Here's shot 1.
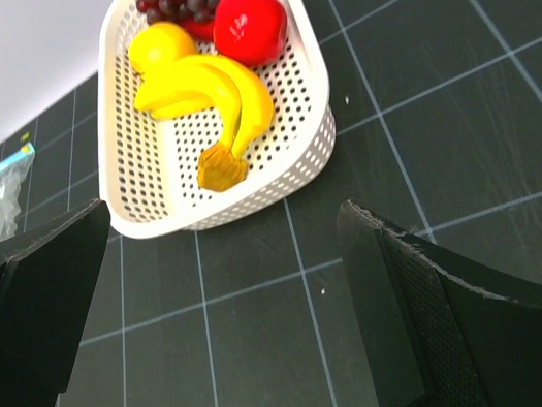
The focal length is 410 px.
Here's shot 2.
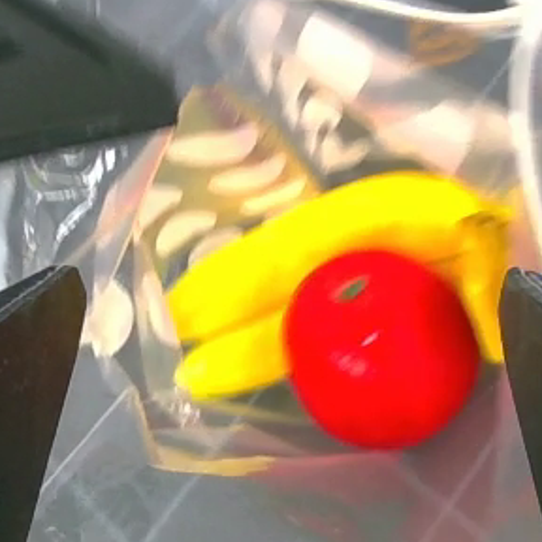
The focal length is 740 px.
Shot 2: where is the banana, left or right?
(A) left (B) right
(B) right
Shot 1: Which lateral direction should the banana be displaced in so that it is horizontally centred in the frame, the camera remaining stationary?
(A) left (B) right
(B) right
